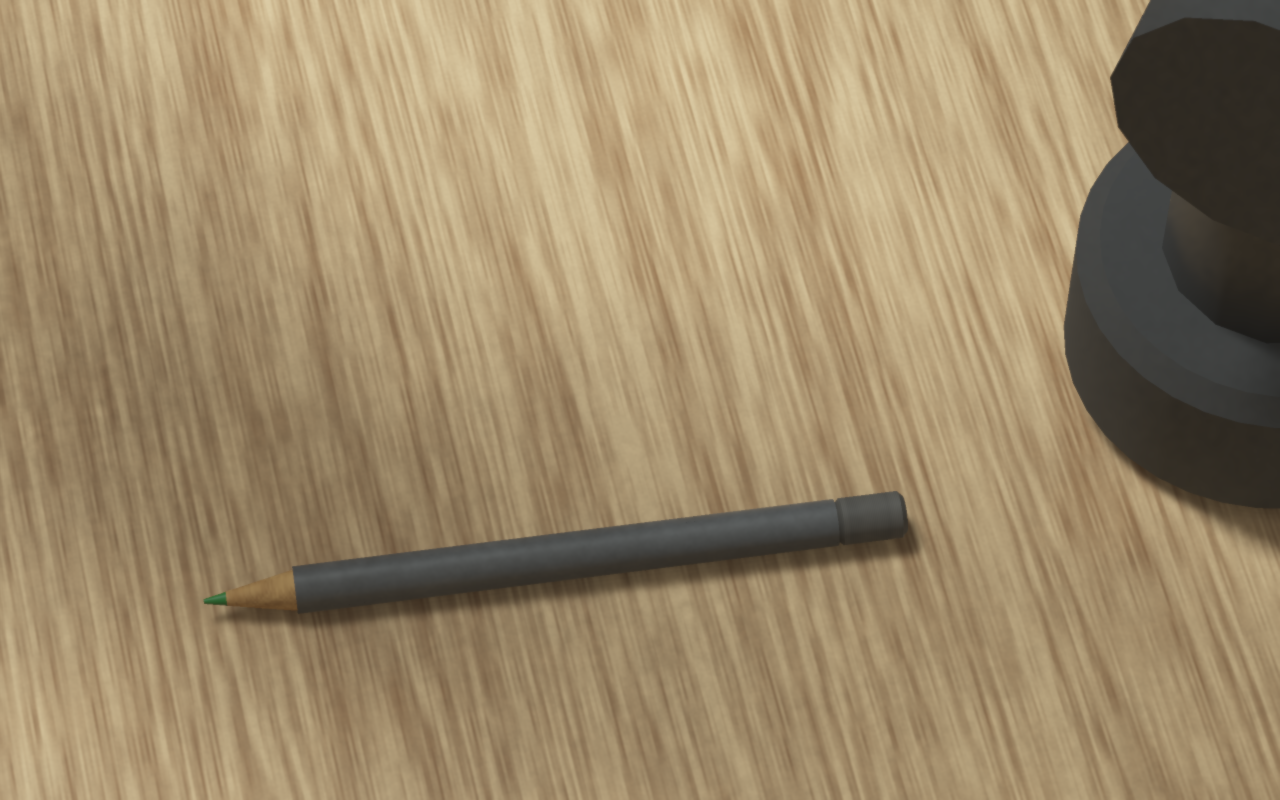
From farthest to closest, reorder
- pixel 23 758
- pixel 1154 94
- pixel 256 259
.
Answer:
pixel 256 259, pixel 23 758, pixel 1154 94

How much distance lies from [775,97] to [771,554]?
105mm

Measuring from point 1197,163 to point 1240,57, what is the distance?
0.103ft

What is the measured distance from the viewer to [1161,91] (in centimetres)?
74.1

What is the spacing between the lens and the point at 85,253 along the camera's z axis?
2.796 ft

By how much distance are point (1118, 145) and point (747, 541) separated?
12.0 centimetres

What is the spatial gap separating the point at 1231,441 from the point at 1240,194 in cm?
6.4

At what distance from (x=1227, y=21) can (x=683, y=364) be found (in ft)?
0.517

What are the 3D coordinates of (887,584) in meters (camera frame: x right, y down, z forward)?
(0.045, 0.034, 0.812)

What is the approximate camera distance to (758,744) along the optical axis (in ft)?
2.605

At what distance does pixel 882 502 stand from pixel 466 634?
0.079 meters

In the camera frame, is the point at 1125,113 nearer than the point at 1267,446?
Yes

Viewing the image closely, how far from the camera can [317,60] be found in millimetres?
878

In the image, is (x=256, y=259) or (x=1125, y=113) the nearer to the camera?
(x=1125, y=113)

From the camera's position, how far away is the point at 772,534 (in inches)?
31.86

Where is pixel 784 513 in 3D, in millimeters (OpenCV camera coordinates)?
(26, 21, 810)

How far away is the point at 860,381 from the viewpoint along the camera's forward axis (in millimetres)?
837

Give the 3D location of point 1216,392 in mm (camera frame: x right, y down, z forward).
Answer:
(103, -1, 795)

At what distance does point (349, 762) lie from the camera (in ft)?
2.597

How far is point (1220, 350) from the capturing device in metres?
0.799

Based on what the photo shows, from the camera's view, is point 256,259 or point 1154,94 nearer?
point 1154,94

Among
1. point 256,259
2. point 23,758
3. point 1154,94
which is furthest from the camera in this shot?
point 256,259

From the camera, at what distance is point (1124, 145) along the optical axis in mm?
867
